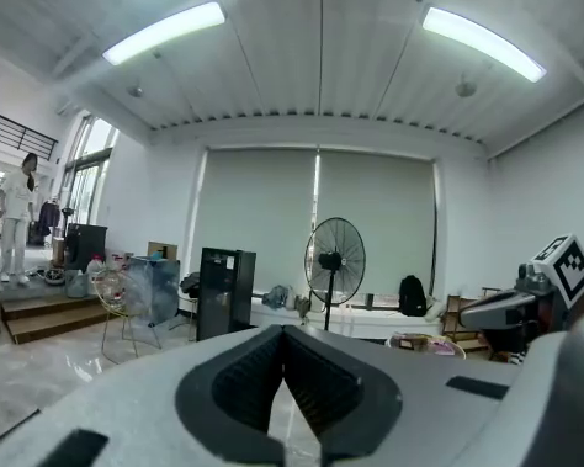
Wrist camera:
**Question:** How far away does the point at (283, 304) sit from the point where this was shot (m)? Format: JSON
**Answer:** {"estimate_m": 2.26}

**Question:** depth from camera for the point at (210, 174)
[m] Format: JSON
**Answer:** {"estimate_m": 2.76}

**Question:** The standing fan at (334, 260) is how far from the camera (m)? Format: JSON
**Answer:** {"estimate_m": 1.73}

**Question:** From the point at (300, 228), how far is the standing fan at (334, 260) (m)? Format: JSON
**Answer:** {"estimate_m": 0.93}

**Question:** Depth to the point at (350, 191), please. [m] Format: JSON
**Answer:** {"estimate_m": 2.53}

